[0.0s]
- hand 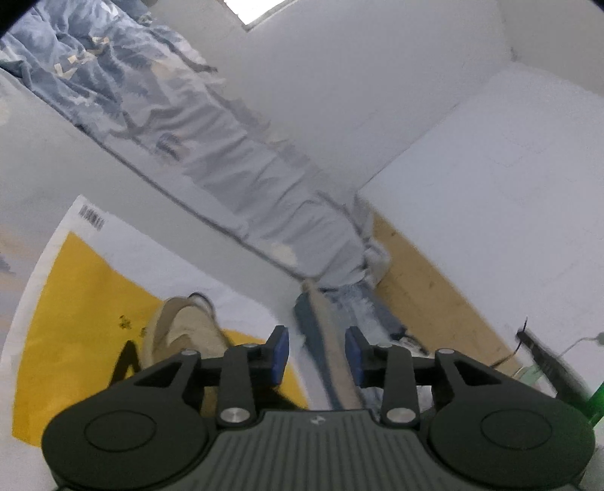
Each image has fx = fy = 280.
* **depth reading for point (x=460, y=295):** 108.3 centimeters
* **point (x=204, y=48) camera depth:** 86.1 centimeters
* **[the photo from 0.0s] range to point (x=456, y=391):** 6.3 centimeters
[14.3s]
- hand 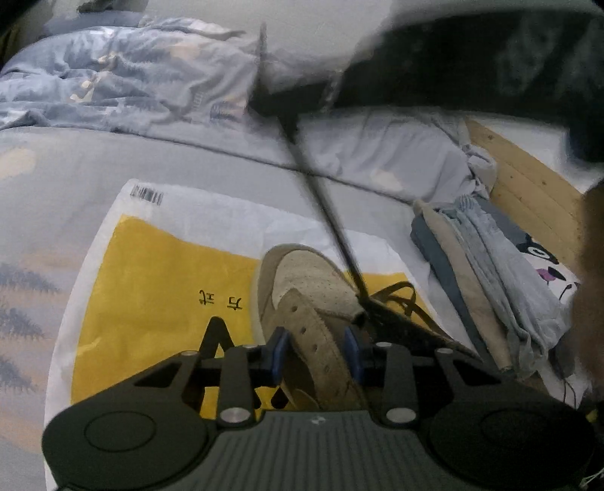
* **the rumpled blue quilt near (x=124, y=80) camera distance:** 44.5 centimeters
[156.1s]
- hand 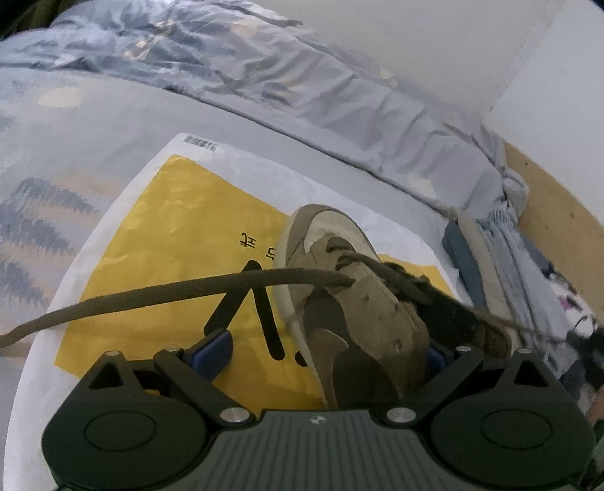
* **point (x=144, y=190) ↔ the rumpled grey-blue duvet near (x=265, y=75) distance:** 58.3 centimeters
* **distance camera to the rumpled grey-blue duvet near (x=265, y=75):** 57.8 centimeters
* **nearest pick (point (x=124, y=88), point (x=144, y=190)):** point (x=144, y=190)
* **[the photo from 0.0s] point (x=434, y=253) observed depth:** 127.8 centimeters
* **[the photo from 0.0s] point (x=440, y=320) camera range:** 108.3 centimeters
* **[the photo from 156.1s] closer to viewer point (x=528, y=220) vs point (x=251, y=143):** point (x=251, y=143)
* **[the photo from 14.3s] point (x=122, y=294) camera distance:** 15.8 centimeters
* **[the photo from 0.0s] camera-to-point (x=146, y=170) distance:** 45.4 centimeters
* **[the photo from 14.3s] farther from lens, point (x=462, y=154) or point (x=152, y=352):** point (x=462, y=154)
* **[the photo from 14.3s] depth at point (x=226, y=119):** 58.5 centimeters
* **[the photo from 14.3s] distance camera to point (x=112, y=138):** 33.8 centimeters
